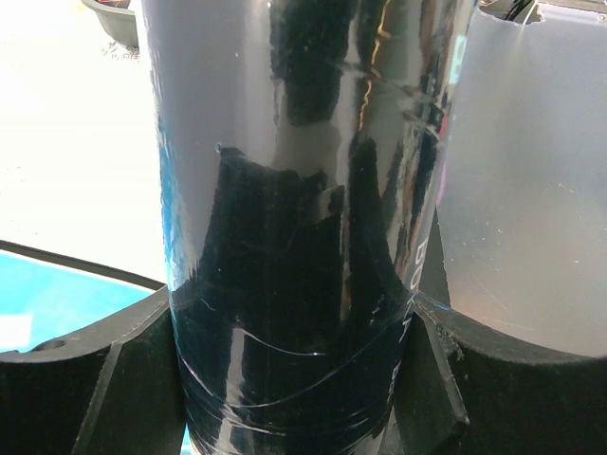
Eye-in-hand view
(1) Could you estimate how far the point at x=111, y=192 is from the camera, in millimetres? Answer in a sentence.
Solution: The depth of the point at x=111, y=192 is 379 mm.
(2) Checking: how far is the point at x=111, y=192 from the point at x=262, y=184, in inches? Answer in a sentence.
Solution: Going straight from the point at x=111, y=192 to the point at x=262, y=184 covers 14.5 in.
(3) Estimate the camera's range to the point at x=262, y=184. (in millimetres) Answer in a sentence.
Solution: The point at x=262, y=184 has a depth from the camera of 62 mm.
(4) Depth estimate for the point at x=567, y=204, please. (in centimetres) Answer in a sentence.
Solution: The point at x=567, y=204 lies at roughly 45.0 cm from the camera.
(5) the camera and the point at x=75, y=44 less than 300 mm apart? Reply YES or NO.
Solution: NO
